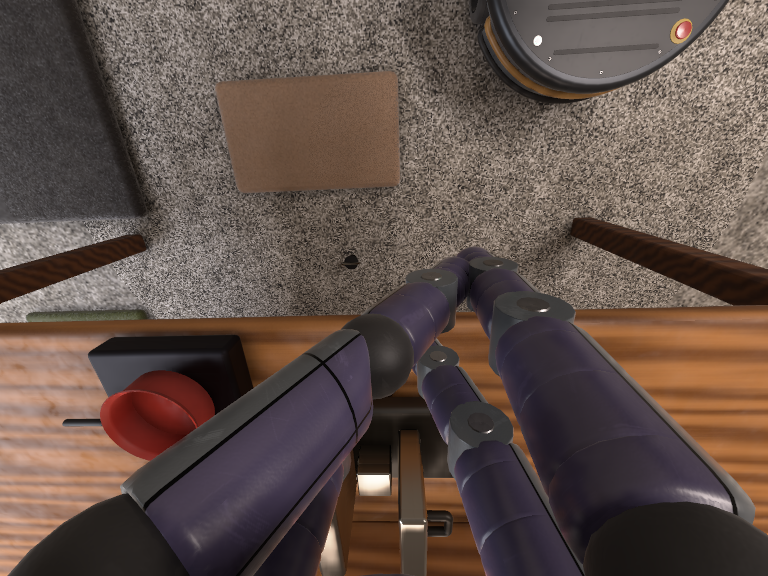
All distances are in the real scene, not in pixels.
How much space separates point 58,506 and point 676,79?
1989mm

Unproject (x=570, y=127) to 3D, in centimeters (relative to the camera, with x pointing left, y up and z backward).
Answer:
(-63.3, 54.5, -102.5)

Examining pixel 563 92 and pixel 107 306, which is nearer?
pixel 563 92

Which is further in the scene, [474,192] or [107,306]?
[107,306]

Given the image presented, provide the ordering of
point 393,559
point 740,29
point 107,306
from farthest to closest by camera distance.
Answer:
1. point 107,306
2. point 740,29
3. point 393,559

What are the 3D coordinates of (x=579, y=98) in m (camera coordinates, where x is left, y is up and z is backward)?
(-0.549, 0.532, -0.847)

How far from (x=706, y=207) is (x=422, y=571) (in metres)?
1.500

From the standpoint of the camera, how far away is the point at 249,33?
3.131 ft

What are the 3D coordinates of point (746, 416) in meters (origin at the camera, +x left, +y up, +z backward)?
(-0.570, -0.202, -0.475)

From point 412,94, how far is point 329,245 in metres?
0.605

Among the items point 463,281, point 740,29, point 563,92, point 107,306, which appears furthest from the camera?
point 107,306

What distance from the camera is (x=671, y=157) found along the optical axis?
105.0 centimetres

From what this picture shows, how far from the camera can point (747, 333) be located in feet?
1.372

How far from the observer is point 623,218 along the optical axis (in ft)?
3.725

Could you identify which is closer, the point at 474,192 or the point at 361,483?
the point at 361,483

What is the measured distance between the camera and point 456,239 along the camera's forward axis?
3.898 feet

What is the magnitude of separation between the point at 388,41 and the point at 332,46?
17.8cm

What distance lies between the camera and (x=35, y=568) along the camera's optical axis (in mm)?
33

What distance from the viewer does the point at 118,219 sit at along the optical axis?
1.203 meters

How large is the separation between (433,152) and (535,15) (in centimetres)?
43.3

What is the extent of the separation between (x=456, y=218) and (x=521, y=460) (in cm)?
113.7

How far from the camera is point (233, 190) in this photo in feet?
3.754

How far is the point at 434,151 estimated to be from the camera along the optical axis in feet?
3.505
